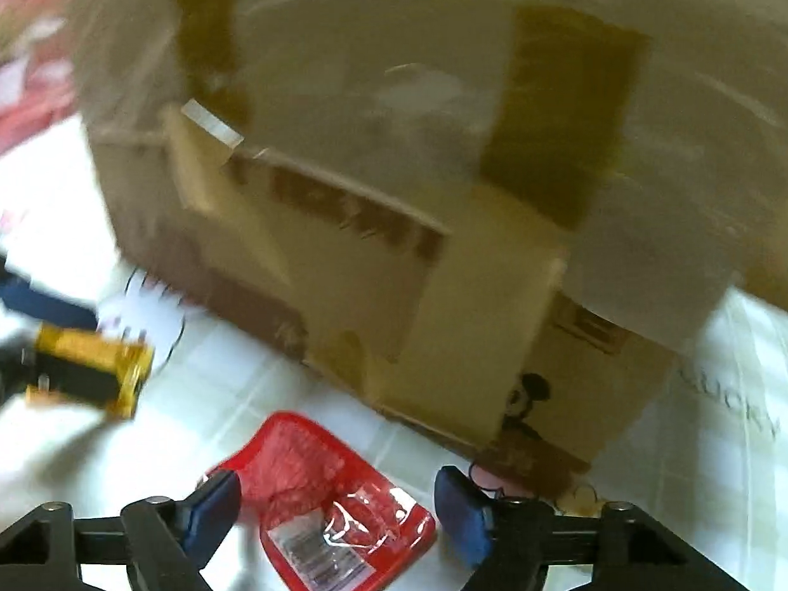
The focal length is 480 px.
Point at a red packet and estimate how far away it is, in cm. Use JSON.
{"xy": [340, 531], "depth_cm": 17.0}
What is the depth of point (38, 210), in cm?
32.6
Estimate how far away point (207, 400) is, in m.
0.212
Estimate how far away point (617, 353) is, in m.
0.119
